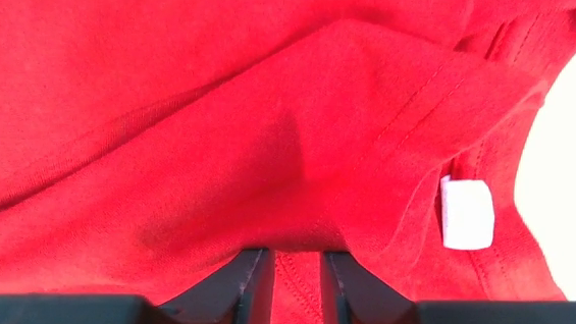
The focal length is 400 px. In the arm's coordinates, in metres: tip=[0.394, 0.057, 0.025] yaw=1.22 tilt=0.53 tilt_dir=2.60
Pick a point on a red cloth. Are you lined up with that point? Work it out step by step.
Red cloth: pixel (184, 107)
Where the gripper would land: (294, 242)
Offset right in the picture ≈ -0.037 m
Offset up in the picture ≈ 0.051 m
Picture right, in the arm's axes = (cos(yaw), sin(yaw)) = (cos(1.22), sin(1.22)) = (0.344, 0.939)
Picture up, in the arm's axes = (-sin(yaw), cos(yaw)) = (-0.939, 0.344)
Move = offset right × picture right + offset up × picture up = -0.037 × (0.344, 0.939) + 0.051 × (-0.939, 0.344) = (-0.061, -0.017) m
Target = tip + move = (0.394, 0.057) + (-0.061, -0.017) = (0.333, 0.040) m
Distance to move = √((-0.061)² + (-0.017)²) = 0.063 m
Lined up (within 0.02 m)? 0.063 ≥ 0.02, so no
